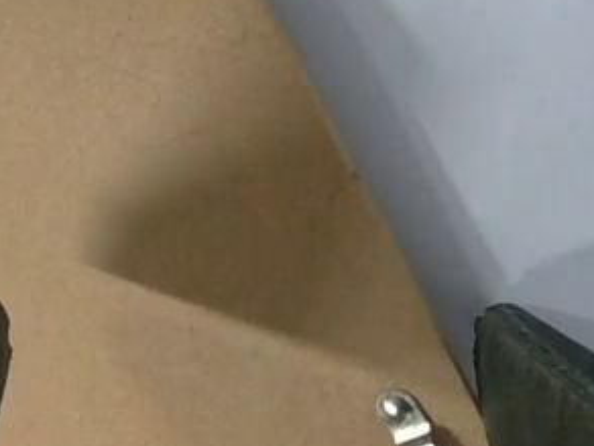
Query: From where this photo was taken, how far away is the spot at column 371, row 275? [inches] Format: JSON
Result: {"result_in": 6.1}
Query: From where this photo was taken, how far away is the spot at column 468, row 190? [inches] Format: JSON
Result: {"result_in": 6.1}
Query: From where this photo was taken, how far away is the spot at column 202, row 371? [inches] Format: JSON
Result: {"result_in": 6.9}
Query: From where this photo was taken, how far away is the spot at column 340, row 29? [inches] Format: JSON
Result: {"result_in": 6.0}
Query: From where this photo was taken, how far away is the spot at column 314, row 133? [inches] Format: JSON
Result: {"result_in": 5.8}
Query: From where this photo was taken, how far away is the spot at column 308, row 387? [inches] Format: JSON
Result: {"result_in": 6.6}
